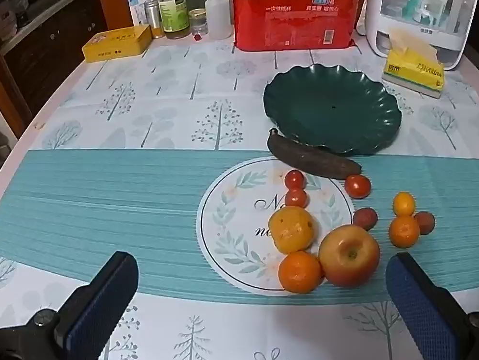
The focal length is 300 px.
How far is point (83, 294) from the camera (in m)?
0.079
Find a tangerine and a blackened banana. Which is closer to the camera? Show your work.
Tangerine: pixel (298, 272), depth ≈ 29.3 cm
Blackened banana: pixel (313, 160), depth ≈ 40.1 cm
Depths: 29.3 < 40.1
Closer: tangerine
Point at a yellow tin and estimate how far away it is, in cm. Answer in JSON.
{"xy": [116, 45], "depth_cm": 66.1}
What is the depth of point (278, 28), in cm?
61.1
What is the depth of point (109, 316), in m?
0.084
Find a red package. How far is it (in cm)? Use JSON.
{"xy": [296, 20], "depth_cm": 59.6}
